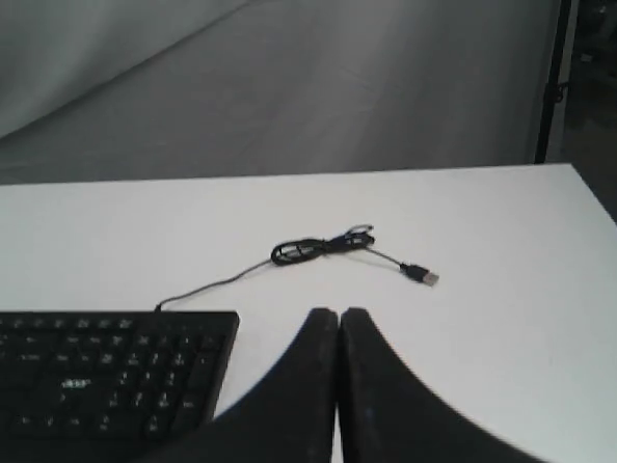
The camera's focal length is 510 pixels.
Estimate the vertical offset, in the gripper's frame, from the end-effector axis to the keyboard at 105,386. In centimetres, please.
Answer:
18.2 down
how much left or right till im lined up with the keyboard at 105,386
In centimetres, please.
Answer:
17.5 left
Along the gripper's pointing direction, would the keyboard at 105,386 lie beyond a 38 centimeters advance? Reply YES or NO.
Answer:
NO
